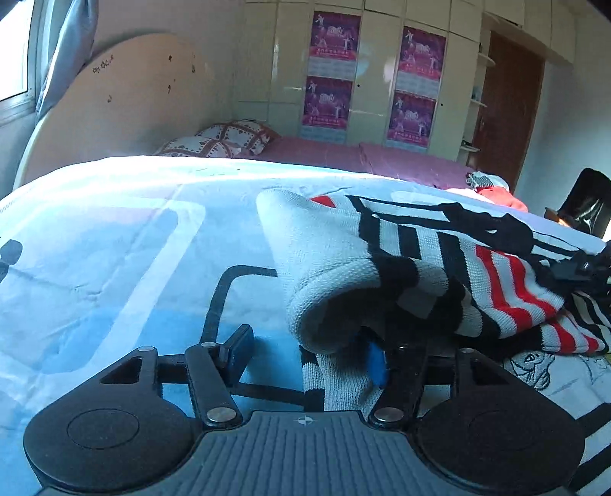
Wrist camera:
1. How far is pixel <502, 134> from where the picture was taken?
245 centimeters
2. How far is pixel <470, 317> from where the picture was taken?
15 centimeters
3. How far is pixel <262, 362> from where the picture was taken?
15 centimeters
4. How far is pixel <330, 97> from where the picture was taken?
210 centimeters
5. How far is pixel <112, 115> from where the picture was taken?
75 centimeters
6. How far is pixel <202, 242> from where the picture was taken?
21 centimeters
